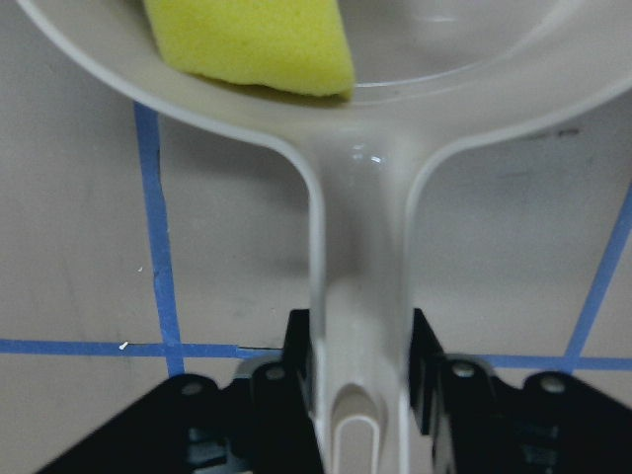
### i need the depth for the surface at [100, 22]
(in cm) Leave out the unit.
14.2

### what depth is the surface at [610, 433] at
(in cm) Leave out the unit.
8.8

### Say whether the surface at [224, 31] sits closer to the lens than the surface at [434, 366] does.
no

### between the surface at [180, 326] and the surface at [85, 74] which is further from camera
surface at [180, 326]

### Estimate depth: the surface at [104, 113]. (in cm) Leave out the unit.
20.6

